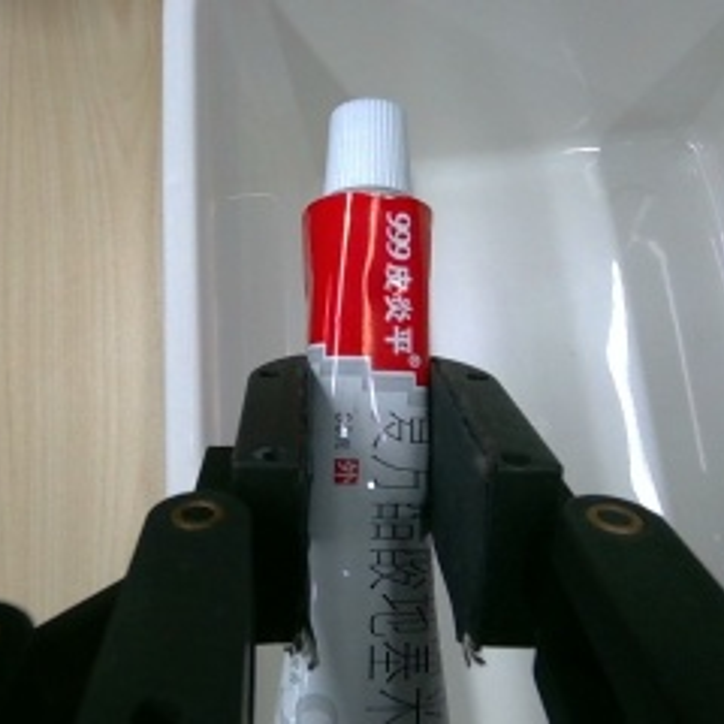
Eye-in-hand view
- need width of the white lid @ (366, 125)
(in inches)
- Roughly 0.4 in
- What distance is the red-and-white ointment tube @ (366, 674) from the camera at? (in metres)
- Roughly 0.080 m
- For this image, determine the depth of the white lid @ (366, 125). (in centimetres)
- Roughly 9.2 cm
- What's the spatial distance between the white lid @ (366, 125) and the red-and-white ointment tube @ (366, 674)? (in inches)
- Roughly 2.9 in
